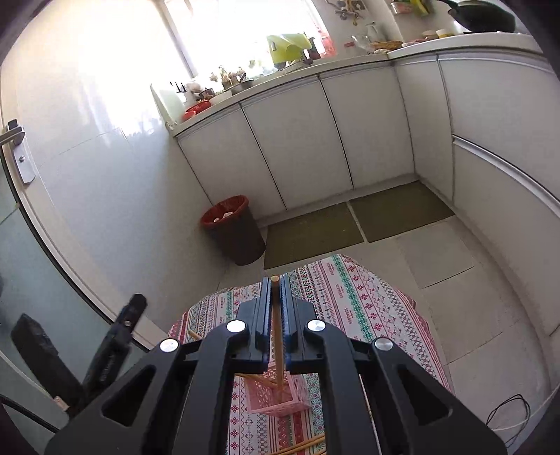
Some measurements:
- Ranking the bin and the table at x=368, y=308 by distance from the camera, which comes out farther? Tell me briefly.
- the bin
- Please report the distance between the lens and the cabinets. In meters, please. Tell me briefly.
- Close to 0.991 m.
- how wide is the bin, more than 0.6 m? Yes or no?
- No.
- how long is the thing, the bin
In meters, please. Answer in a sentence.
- It's about 0.368 m long.
